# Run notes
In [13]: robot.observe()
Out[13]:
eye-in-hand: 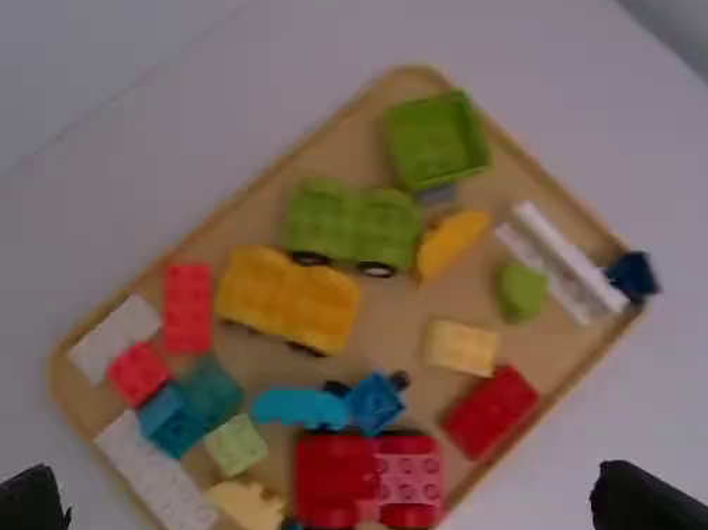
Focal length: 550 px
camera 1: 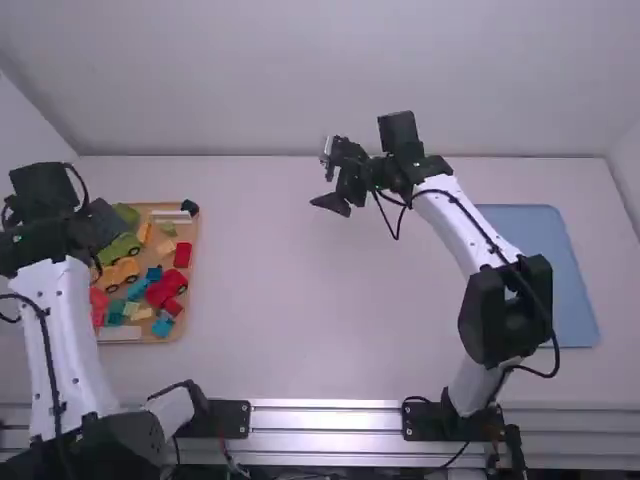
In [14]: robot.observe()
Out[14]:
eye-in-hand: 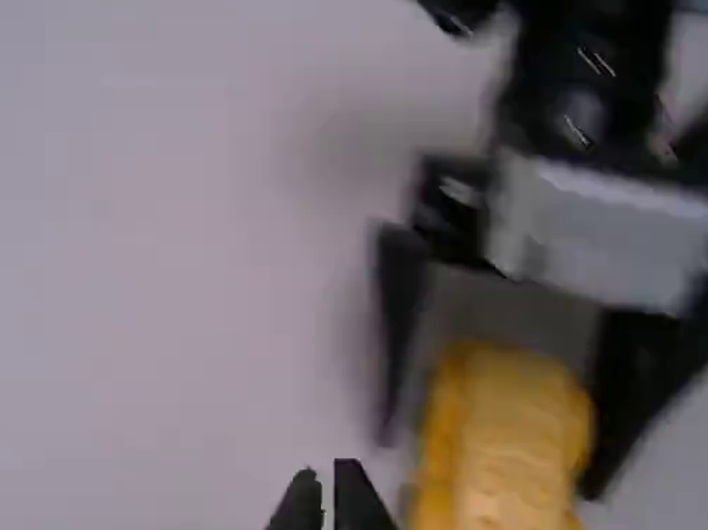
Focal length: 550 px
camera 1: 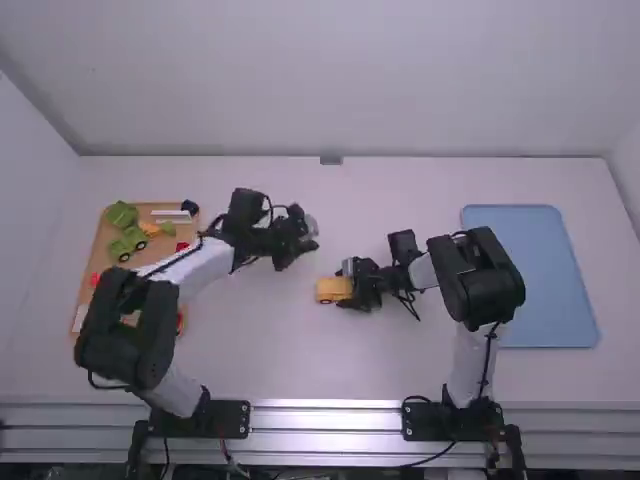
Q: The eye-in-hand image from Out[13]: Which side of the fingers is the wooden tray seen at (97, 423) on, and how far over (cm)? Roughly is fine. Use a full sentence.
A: The lateral move that lines the hand up with the wooden tray seen at (97, 423) is 16 cm to the left.
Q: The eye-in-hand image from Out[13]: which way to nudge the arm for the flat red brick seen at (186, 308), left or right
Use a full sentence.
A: The flat red brick seen at (186, 308) is positioned to the gripper's left.
